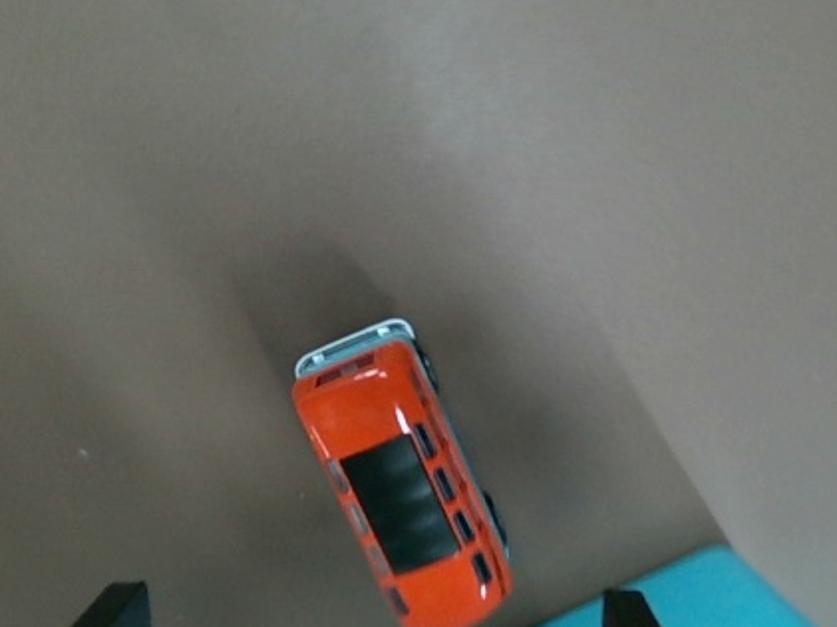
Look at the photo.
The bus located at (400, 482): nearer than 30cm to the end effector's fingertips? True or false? true
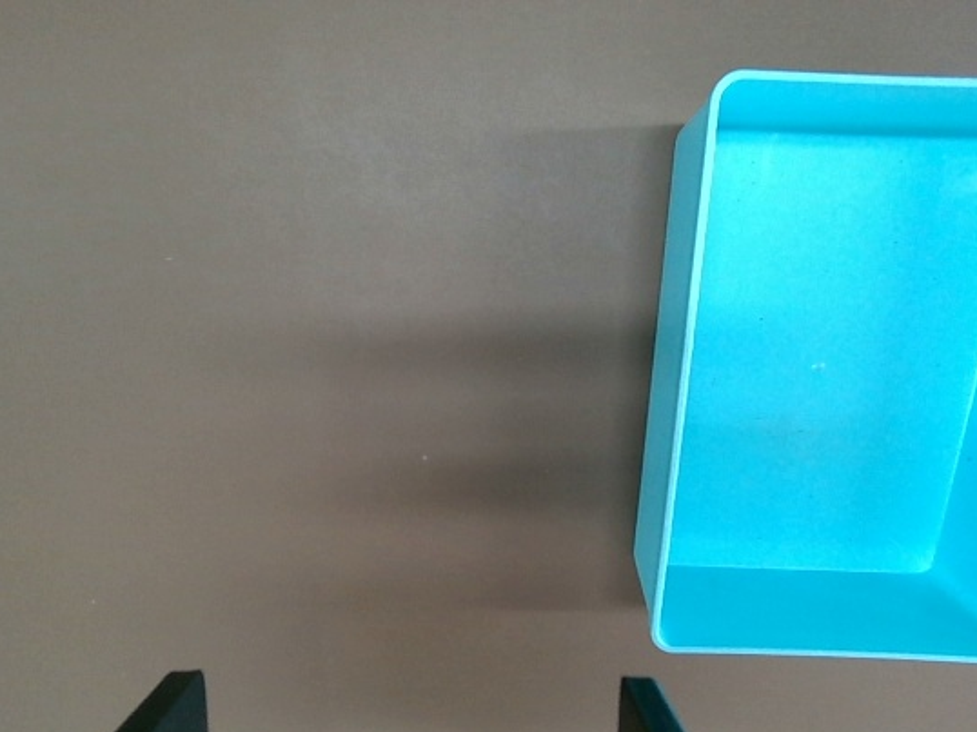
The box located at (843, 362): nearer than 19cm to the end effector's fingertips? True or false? false
